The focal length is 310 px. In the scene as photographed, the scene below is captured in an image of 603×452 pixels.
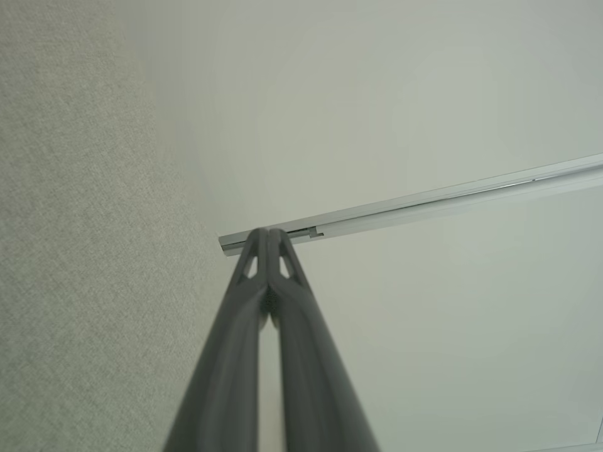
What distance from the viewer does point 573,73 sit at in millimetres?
623

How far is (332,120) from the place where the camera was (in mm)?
665

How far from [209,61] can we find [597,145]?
853mm

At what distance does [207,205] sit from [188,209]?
1.297ft

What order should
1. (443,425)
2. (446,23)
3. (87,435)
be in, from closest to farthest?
(87,435), (446,23), (443,425)

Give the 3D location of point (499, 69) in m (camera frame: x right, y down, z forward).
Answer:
(0.392, -0.312, 0.621)

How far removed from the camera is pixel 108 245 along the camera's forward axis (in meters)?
0.22

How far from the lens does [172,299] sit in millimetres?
286

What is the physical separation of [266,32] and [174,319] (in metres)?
0.56

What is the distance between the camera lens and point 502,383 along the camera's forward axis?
0.99m

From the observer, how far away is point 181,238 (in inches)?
13.10

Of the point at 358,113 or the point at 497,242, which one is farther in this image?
the point at 497,242

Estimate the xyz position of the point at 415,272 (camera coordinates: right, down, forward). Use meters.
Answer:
(0.298, 0.120, 0.840)

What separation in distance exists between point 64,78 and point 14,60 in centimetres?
4.1

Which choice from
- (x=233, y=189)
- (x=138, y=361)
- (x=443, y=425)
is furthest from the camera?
(x=443, y=425)

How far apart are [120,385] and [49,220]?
121mm

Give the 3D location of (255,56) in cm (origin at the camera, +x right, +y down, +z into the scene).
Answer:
(-9.3, -34.6, 60.6)

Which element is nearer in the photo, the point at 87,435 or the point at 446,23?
the point at 87,435

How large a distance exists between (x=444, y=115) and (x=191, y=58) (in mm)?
541

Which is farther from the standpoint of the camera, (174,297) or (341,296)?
(341,296)

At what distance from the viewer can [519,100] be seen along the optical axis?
2.123ft

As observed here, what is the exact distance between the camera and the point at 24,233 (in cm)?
15.6

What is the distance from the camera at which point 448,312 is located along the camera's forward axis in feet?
2.96
